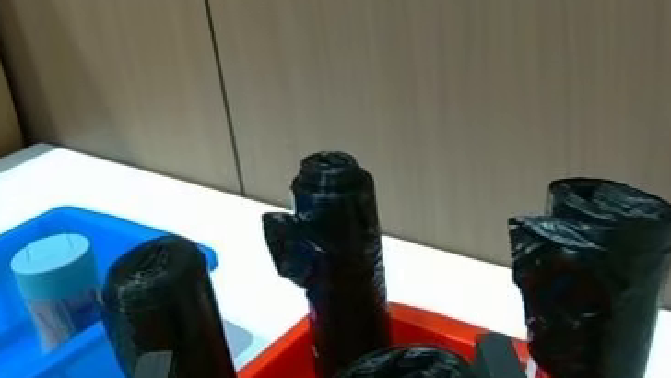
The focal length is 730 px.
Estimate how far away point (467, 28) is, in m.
0.486
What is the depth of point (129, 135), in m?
0.812
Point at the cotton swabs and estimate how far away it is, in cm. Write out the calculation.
Position in the image: (59, 281)
Edge pixels: (26, 302), (96, 272)
Apparent span = √((96 - 26)² + (302 - 272)²) = 76 px
Actual span ≈ 4.5 cm
Distance from the camera = focal length × actual span / apparent span = 730 × 4.5 / 76 = 43.2 cm
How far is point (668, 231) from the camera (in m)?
0.247
